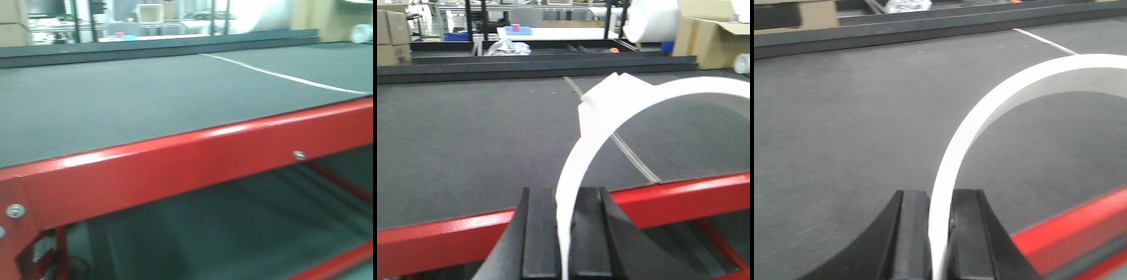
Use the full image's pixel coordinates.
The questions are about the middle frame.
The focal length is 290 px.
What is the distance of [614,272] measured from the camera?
7.5cm

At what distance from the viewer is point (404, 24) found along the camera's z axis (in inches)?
37.42

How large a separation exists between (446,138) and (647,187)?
1.892 feet

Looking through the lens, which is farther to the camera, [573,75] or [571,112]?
[573,75]

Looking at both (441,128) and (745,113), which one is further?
(441,128)

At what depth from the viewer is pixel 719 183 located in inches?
26.20

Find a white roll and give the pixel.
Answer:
(651, 20)

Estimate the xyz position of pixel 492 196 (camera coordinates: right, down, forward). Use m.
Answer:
(-0.153, 0.144, 0.630)

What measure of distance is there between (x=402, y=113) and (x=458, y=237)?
24.61 inches

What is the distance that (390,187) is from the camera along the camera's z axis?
64.5cm

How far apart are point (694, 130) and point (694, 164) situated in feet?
0.677

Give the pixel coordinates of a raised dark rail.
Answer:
(535, 65)

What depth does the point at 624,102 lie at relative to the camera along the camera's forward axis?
5.00 inches

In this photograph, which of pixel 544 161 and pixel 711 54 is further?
pixel 711 54

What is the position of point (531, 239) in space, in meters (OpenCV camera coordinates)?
(-0.009, 0.032, 0.086)

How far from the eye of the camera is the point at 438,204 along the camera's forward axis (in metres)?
0.605

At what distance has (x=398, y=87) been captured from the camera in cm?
120.7

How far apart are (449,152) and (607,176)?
1.392 feet

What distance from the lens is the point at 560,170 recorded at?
721 millimetres
